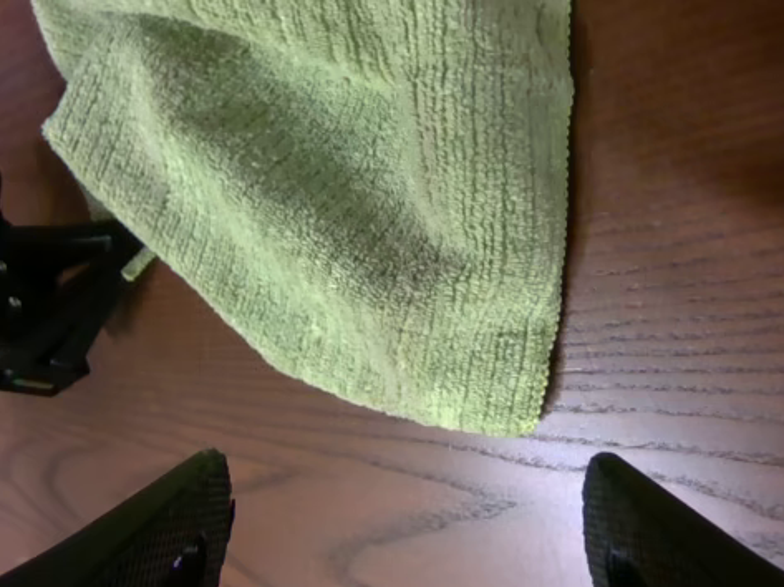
(1) In a straight line, how far is the green cloth near (317, 141) from the fingertips? In cm, please.
Solution: Distance is 14.1 cm.
